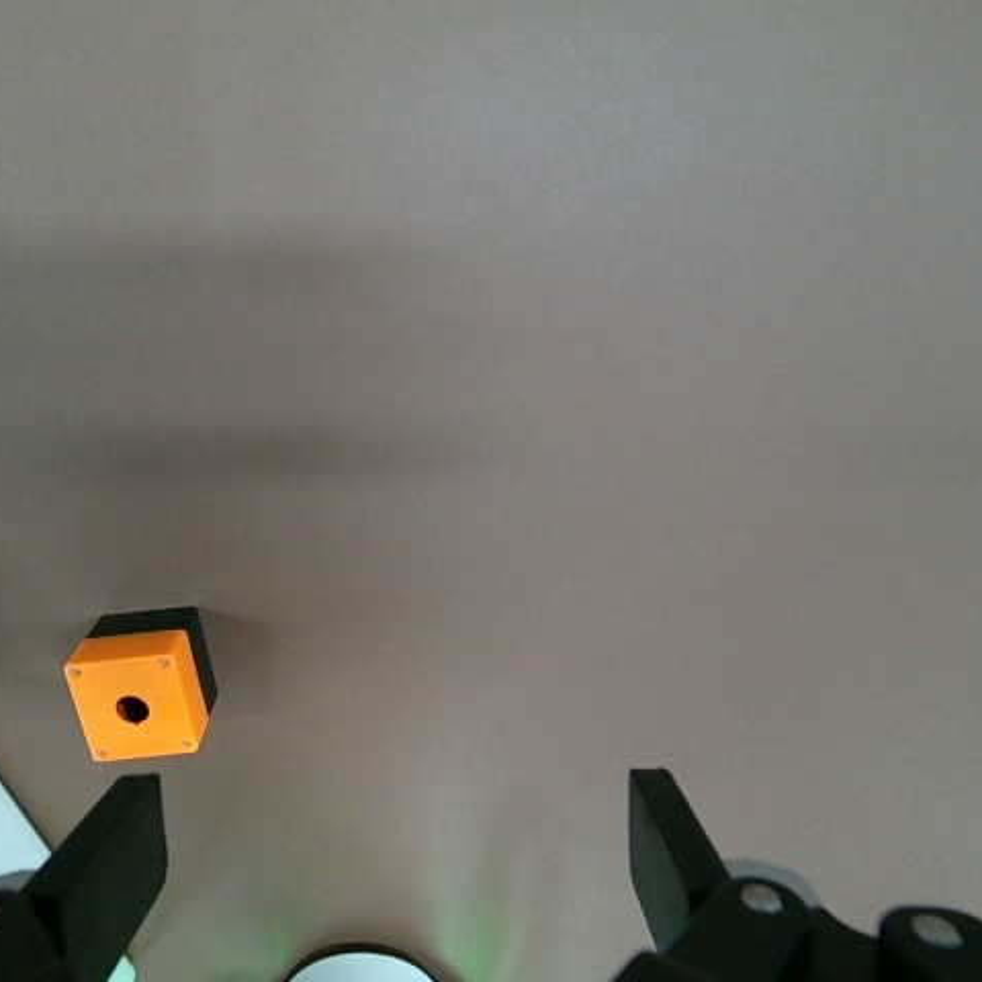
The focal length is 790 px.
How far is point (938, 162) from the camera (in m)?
0.468
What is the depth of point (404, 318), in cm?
49.2
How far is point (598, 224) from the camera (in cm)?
47.5
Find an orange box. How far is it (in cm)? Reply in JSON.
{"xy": [142, 684], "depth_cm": 51.1}
